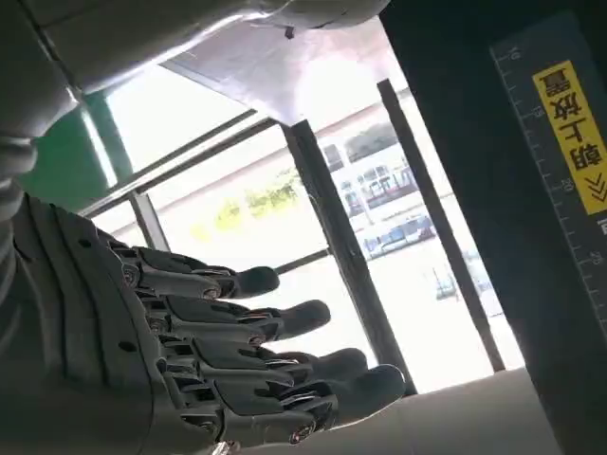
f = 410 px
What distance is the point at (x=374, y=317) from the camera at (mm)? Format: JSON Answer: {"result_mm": 2853}
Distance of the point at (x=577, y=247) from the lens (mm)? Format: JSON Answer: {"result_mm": 255}
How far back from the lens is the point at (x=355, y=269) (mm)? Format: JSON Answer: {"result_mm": 2881}
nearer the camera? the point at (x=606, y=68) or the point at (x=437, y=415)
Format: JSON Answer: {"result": "point at (x=606, y=68)"}
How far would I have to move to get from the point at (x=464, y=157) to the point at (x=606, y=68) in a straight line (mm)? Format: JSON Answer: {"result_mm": 93}
